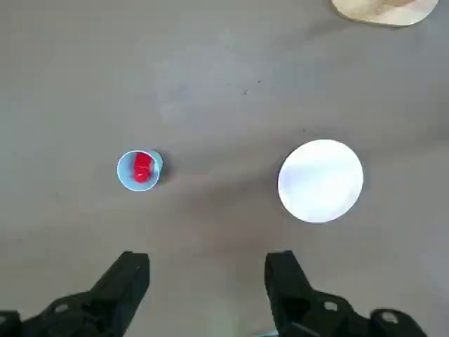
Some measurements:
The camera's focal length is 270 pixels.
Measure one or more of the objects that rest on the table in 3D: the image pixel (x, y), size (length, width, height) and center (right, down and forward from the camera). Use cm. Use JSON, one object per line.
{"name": "light blue cup", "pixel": [125, 163], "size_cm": [8.1, 7.4, 7.0], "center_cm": [-16.0, 0.0, 54.4]}
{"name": "white round lid", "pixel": [320, 180], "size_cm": [18.0, 17.9, 1.6], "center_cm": [20.7, 2.9, 58.8]}

